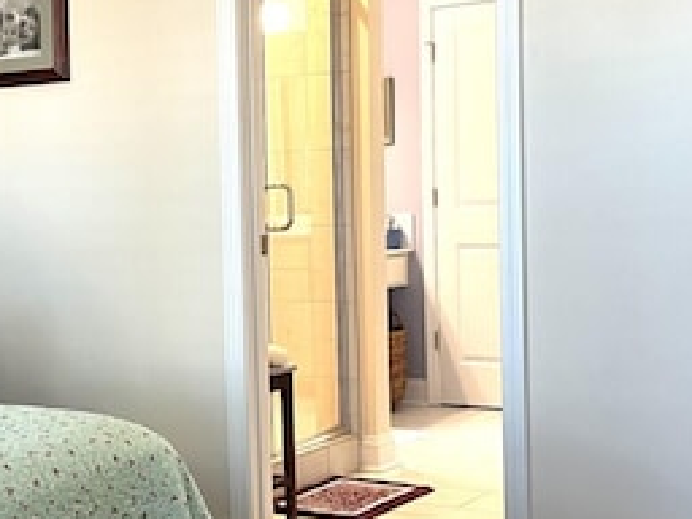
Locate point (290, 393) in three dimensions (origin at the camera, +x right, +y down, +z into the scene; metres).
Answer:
(-0.17, 0.41, 3.91)

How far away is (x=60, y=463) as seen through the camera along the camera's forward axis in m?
1.99

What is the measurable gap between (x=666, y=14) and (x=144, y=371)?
5.50 ft

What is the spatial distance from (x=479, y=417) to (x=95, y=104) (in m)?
3.35

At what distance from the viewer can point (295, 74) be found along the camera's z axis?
4.74m

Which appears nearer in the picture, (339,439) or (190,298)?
(190,298)

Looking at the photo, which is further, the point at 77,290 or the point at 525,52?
the point at 77,290

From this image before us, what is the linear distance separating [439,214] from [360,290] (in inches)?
79.6

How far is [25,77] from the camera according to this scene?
12.1 feet

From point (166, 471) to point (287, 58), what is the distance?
8.99 ft

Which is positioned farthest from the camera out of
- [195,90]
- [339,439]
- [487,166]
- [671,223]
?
[487,166]

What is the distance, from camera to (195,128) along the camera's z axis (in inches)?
135

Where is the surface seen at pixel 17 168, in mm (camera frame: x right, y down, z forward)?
(-990, -274, 3745)

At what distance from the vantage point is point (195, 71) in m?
3.43

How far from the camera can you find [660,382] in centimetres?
290

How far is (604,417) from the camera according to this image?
9.74 feet

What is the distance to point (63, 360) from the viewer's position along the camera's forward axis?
12.1 feet

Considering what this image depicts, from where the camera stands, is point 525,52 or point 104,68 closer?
point 525,52

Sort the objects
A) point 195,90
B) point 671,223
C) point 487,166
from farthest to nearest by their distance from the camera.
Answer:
1. point 487,166
2. point 195,90
3. point 671,223

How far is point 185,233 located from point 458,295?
3.48 metres

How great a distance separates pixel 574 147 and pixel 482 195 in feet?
12.3

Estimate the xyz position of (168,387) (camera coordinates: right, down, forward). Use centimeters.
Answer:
(-50, 36, 353)

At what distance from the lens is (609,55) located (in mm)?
2920
